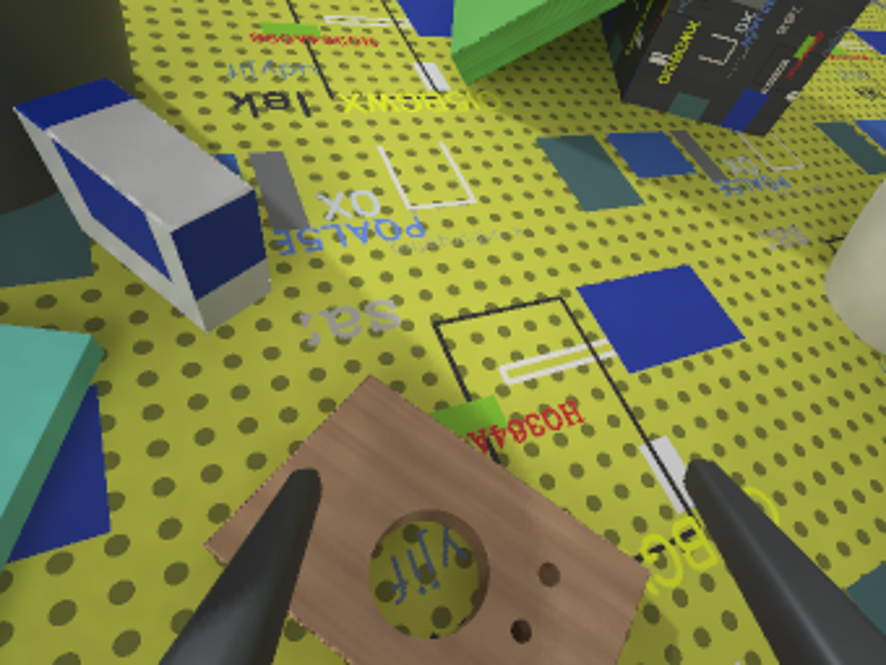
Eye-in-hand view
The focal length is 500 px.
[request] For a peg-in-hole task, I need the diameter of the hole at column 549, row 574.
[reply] 6mm
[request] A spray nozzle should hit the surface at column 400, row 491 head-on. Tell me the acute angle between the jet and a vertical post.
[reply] 0°
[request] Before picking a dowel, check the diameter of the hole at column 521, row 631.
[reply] 5mm
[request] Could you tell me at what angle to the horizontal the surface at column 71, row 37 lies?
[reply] 83°
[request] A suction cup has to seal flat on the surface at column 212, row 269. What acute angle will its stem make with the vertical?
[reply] 90°
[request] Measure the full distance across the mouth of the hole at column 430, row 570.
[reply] 29mm
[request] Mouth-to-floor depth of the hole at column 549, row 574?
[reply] 4mm
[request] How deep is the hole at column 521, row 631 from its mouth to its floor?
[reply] 7mm
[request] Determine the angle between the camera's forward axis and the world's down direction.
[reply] 37°
